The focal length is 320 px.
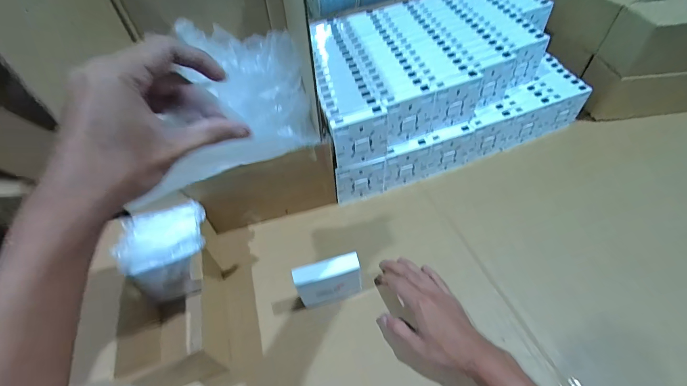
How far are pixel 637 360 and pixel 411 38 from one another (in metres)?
0.58

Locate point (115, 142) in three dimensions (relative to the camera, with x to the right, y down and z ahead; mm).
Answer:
(-140, -31, 196)

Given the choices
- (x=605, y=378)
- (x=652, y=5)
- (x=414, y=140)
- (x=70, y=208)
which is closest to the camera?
(x=70, y=208)

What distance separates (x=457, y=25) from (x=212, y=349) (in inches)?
26.87

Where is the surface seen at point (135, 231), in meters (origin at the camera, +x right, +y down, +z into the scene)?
(-0.282, 0.052, 0.436)

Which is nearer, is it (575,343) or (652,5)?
(575,343)

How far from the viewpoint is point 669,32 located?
0.51 meters

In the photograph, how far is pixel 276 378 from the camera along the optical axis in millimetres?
403

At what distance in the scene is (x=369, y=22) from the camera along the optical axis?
2.089 ft

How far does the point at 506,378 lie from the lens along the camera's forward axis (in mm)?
338

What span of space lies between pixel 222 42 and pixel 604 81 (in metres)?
0.75

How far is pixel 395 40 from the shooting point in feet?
1.96

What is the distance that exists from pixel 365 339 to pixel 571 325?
0.902ft

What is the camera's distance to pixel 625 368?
0.40m

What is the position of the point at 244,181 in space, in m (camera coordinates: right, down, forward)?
(-0.142, -0.017, 0.460)

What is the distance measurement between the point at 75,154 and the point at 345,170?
0.37m

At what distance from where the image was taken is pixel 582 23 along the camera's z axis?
0.67 meters

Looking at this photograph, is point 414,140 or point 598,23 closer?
point 414,140

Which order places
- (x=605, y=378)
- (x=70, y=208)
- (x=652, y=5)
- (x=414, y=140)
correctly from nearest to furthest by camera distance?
1. (x=70, y=208)
2. (x=605, y=378)
3. (x=414, y=140)
4. (x=652, y=5)

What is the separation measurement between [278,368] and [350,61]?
483 millimetres

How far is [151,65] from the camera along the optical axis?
21.0 centimetres

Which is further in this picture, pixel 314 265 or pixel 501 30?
pixel 501 30

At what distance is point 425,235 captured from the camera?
538 millimetres
